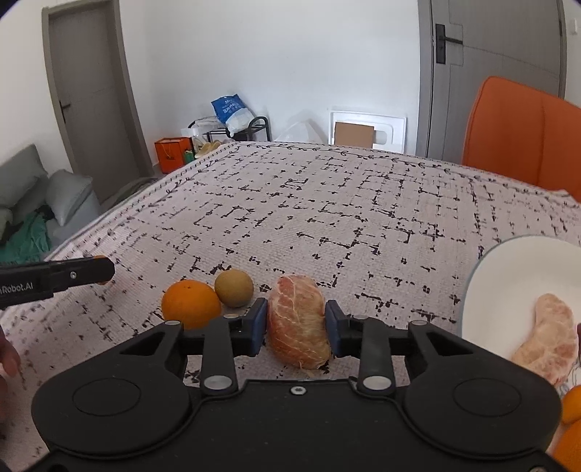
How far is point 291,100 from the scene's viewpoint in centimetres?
160.3

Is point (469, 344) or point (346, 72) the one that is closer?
point (469, 344)

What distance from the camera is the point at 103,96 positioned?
168.9cm

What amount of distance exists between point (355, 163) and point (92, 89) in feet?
8.360

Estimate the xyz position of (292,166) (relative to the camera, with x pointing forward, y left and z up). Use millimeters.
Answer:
(355, 9, 98)

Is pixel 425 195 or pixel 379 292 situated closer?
pixel 379 292

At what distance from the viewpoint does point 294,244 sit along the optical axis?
22.0 centimetres

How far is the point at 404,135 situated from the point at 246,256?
4.823 ft

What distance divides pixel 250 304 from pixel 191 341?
0.326 ft

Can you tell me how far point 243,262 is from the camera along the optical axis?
20.9 cm

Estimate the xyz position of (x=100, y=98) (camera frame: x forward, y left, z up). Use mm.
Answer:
(1677, 1760, 1258)

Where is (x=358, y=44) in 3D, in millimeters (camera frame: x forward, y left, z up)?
(1207, -333, 1096)

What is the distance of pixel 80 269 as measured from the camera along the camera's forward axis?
0.139 m

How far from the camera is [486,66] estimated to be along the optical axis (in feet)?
3.030

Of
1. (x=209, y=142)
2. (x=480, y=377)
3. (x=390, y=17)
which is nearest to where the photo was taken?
(x=480, y=377)

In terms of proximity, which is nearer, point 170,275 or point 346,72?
point 170,275

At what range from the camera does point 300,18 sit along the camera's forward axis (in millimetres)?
1228

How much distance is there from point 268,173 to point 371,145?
1.308m

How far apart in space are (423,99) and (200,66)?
5.340ft

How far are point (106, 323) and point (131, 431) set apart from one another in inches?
7.26

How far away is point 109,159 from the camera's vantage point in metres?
1.982

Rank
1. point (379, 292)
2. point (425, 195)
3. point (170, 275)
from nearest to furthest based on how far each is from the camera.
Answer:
point (379, 292) → point (170, 275) → point (425, 195)

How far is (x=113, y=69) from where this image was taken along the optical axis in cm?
164.9
